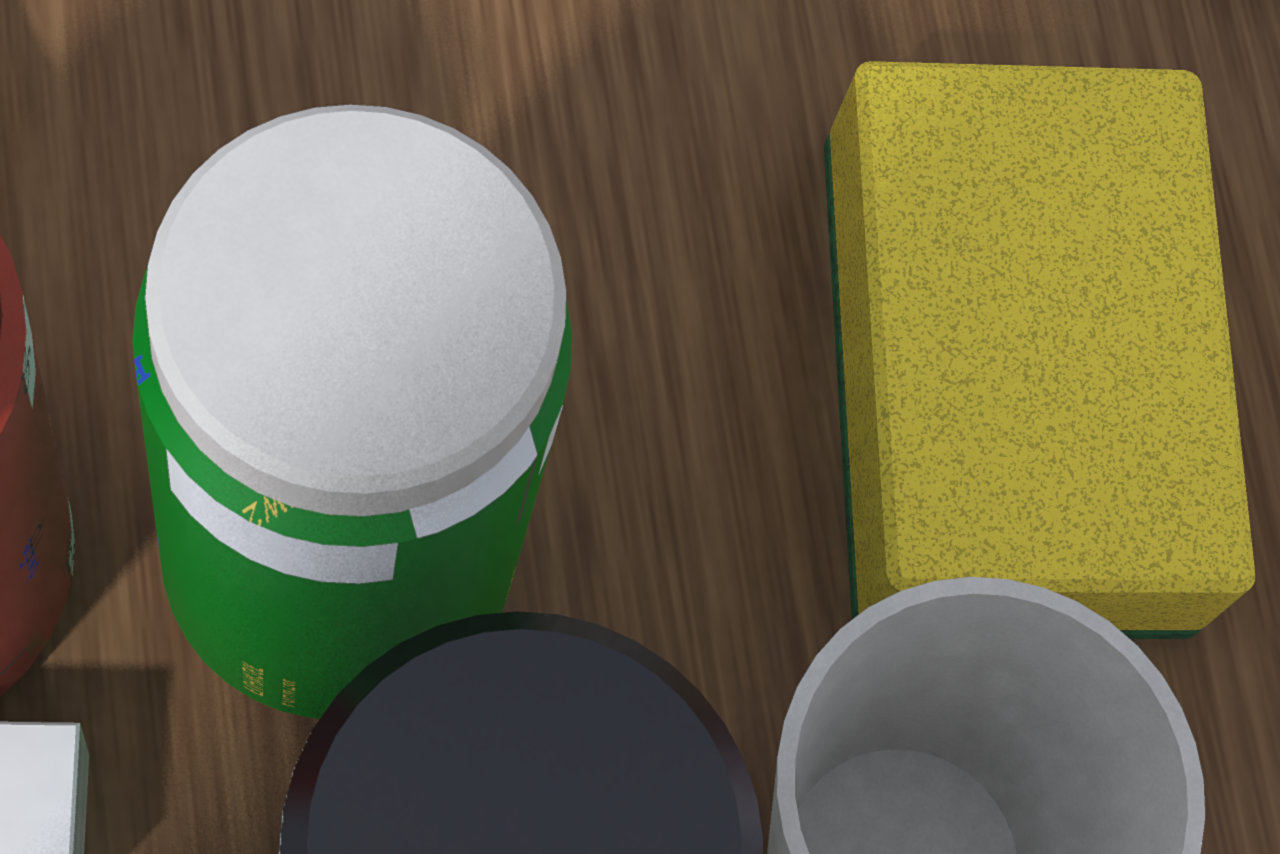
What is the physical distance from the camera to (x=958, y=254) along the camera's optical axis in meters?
0.544

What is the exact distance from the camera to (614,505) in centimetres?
55.7

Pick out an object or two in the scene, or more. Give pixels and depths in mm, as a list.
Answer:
- jar [345, 393]: 411 mm

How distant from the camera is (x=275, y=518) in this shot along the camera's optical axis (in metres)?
0.422

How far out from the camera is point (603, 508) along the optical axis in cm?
55.7

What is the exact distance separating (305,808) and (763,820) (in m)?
0.142

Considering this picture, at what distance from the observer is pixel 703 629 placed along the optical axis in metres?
0.551

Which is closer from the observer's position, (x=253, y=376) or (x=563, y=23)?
(x=253, y=376)

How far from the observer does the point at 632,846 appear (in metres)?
0.423

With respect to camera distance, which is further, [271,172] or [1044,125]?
[1044,125]

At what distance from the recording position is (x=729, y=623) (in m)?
0.552

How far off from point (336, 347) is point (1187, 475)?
19.4 centimetres

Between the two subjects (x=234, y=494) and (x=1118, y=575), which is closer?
(x=234, y=494)

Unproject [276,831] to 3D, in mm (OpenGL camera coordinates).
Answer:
(-69, -77, -527)

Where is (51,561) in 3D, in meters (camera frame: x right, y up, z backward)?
(-0.106, -0.024, -0.501)

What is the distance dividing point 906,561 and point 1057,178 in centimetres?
8.7

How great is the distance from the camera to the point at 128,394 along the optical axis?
0.553 meters

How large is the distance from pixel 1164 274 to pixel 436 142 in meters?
0.182
